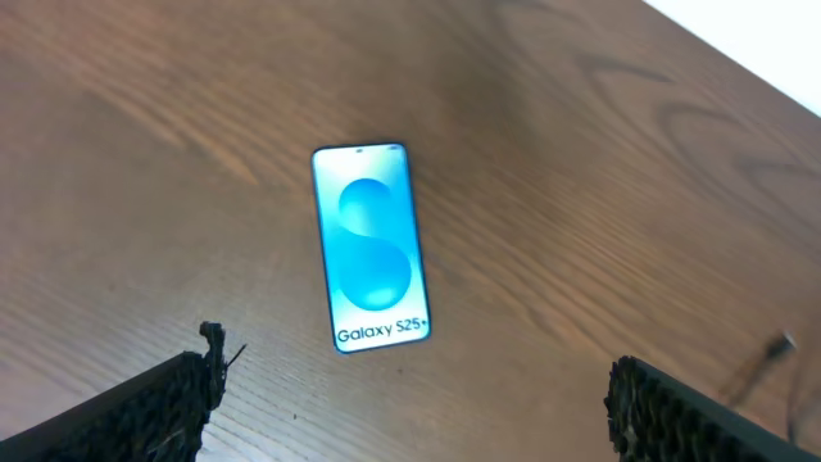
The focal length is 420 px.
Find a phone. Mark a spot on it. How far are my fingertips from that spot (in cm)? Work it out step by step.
Where the fingertips would meet: at (409, 379), depth ≈ 9.5 cm
Phone: at (372, 252), depth ≈ 32.0 cm
Ahead = object depth - fingertip depth = 32.0 - 9.5 = 22.5 cm
Right of the fingertips ≈ -3.0 cm
Down from the fingertips ≈ -1.8 cm
Total distance = √(ahead² + right² + down²) = √(22.5² + (-3.0)² + (-1.8)²) = 22.8 cm
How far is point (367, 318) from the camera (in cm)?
31.3
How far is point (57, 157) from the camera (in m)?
0.287
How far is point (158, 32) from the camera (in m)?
0.313
